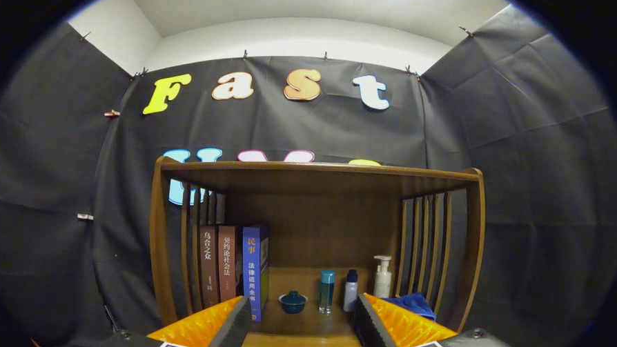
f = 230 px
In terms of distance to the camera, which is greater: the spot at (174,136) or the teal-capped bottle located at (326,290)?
spot at (174,136)
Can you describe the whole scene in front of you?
A wooden shelf with slatted sides stands in front of black sheeting hung on the walls, with colourful cut-out letters above it. On the shelf are three upright books, a small teal bowl, several bottles and a blue cloth. Your two gripper fingers, with orange parts, reach in from the bottom of the view.
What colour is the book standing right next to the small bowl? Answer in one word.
Blue
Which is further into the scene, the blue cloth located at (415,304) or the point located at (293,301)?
point located at (293,301)
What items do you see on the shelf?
Three books, a small bowl, three bottles and a blue cloth.
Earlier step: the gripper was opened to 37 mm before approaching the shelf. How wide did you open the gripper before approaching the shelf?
37 mm
